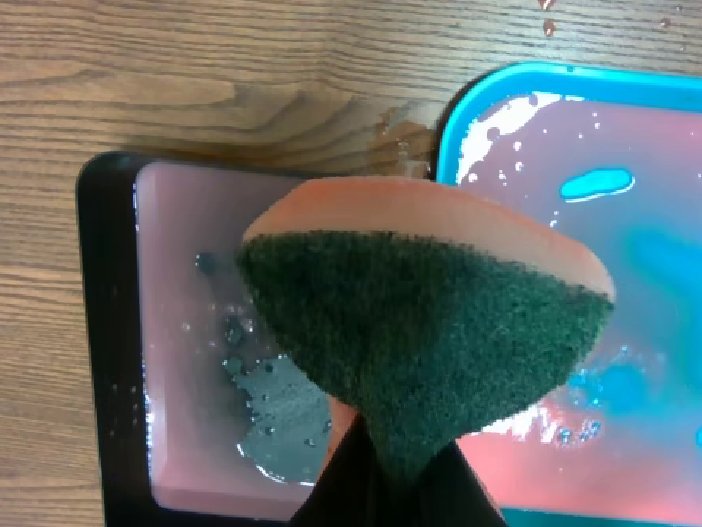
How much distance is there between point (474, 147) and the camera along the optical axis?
261 millimetres

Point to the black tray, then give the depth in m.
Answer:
(110, 337), 0.291 m

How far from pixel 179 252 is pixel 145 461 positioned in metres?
0.16

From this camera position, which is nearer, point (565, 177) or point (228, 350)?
point (565, 177)

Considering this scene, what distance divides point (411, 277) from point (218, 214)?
0.798 ft

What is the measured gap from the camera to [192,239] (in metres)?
0.30

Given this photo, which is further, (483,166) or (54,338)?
(54,338)

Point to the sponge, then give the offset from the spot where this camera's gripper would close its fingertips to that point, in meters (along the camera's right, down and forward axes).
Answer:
(424, 322), offset (0.002, -0.026, -0.028)

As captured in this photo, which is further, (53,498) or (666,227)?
(53,498)

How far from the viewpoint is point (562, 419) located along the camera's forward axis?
303 millimetres

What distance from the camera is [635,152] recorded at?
0.25 m

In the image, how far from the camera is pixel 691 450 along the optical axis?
29.8 cm

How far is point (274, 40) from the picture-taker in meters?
0.26

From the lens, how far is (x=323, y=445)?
0.33 metres

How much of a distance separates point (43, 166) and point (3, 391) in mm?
164

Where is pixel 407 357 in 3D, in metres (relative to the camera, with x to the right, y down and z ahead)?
(0.008, 0.014, 0.068)

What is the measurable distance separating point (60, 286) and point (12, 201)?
0.06 meters

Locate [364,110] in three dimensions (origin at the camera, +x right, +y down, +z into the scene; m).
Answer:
(0.008, -0.086, 0.266)

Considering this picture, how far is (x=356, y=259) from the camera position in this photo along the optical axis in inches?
2.66
